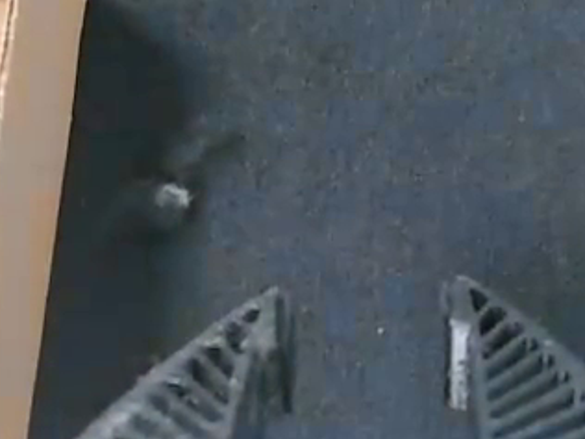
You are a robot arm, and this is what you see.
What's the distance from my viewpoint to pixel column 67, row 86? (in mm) Approximately 201 mm
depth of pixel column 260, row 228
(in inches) Approximately 7.8 in
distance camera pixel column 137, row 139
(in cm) Approximately 20.4 cm
